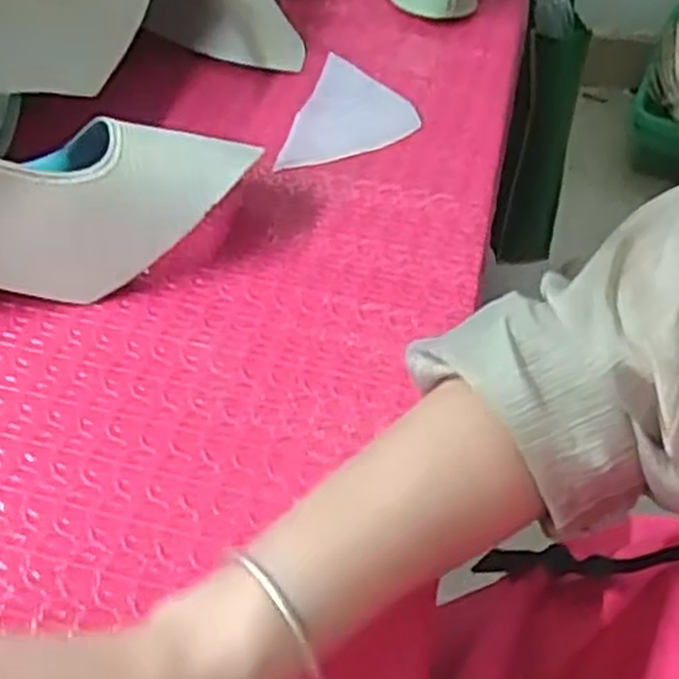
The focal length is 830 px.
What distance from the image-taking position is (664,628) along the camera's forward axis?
0.40 m

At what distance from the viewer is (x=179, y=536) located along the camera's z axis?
1.214 ft

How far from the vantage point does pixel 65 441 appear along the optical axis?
403 millimetres

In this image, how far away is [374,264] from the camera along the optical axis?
488 millimetres

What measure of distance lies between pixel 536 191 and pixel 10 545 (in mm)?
1067

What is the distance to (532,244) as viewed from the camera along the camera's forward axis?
137.8cm

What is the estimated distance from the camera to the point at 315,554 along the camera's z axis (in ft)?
0.94

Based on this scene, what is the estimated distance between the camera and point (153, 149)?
46.9cm

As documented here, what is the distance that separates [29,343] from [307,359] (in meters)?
0.15

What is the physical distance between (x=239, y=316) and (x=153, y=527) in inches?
5.26

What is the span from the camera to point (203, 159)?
48.7 centimetres

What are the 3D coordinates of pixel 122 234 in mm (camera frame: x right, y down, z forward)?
(-118, -57, 459)

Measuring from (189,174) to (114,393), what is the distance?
138 mm

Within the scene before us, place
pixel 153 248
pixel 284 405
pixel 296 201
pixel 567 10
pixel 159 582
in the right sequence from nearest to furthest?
pixel 159 582 < pixel 284 405 < pixel 153 248 < pixel 296 201 < pixel 567 10

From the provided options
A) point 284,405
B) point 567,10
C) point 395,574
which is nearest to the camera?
point 395,574

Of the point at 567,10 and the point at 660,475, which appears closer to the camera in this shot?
the point at 660,475

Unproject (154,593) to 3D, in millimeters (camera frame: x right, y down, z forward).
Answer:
(-79, 109, 352)

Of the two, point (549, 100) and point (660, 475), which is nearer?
point (660, 475)

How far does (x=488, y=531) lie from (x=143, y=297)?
24.6cm

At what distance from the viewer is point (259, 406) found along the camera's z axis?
419 millimetres

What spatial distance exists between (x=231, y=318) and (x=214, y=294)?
21mm

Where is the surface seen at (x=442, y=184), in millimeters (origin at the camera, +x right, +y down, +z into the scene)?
(66, -100, 540)

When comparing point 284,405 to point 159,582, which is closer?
point 159,582
